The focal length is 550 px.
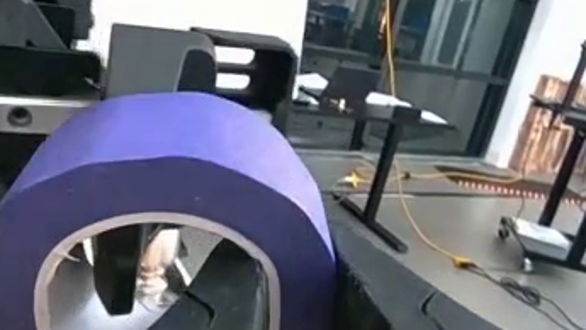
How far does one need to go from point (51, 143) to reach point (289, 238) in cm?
4.0

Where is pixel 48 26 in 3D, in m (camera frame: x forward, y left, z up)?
(0.147, 0.068, 0.039)

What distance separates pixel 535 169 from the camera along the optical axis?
4875 millimetres

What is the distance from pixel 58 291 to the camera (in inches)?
3.58

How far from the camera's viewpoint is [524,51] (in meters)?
5.129

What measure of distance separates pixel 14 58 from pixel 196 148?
3.69 inches

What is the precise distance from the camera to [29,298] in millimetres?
80

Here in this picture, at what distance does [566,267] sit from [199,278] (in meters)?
4.026

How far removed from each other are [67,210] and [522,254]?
4.003 meters

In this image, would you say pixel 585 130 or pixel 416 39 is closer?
pixel 585 130

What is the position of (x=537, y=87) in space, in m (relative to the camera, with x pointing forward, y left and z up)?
(4.954, -2.117, 0.678)

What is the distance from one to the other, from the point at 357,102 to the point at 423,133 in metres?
0.636

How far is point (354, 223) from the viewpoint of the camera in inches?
143.60

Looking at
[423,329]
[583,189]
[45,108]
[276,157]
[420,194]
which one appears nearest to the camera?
[423,329]

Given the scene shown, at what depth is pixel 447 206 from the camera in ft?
14.219

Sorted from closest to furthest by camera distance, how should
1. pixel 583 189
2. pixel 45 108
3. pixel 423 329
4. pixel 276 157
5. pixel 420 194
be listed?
pixel 423 329 < pixel 276 157 < pixel 45 108 < pixel 583 189 < pixel 420 194

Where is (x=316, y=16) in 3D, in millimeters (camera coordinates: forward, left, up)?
(4204, -175, 1138)

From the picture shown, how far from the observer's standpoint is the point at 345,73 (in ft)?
9.970

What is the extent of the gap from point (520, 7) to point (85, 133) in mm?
5549

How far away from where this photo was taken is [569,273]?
11.885ft

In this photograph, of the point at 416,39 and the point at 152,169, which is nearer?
the point at 152,169

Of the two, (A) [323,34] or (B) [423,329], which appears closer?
(B) [423,329]

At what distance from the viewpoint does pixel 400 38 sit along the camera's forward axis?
464.0 cm
